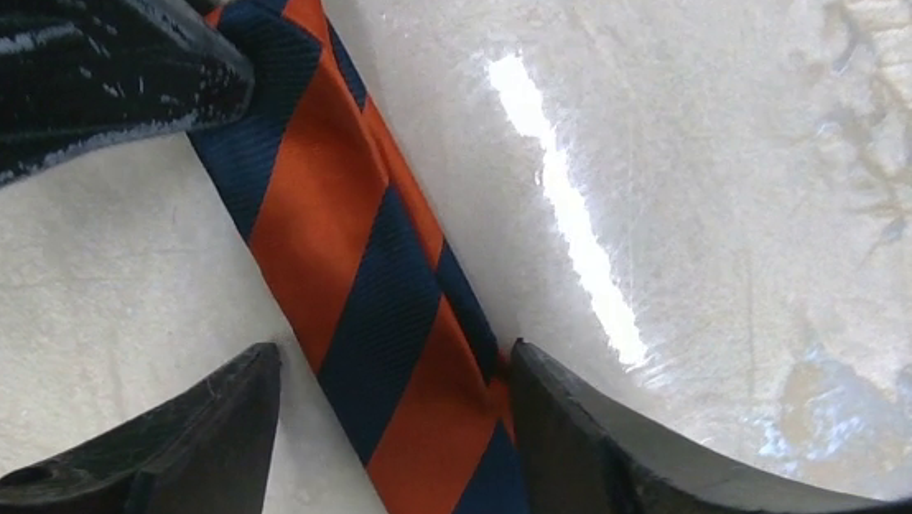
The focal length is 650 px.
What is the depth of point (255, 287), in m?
0.148
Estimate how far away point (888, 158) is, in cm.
13.7
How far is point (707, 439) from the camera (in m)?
0.157
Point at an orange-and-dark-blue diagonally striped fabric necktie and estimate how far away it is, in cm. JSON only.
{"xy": [321, 193], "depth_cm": 13.4}
